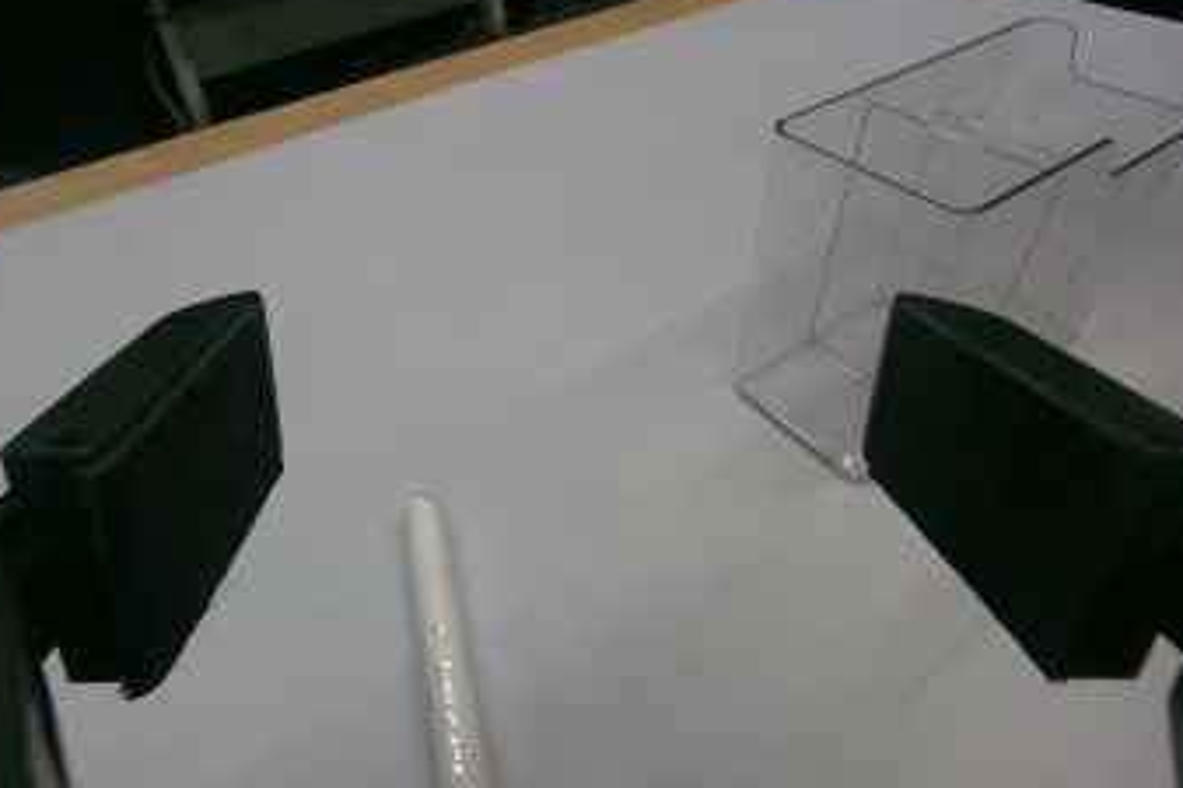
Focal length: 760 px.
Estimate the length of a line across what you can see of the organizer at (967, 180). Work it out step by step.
Real size ~ 16.4 cm
Edges: (787, 430), (1069, 25)
Size in the image = sqrt((1069 - 787)**2 + (430 - 25)**2) = 494 px
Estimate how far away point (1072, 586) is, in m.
0.073
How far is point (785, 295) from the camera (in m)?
0.233
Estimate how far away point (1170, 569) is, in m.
0.070
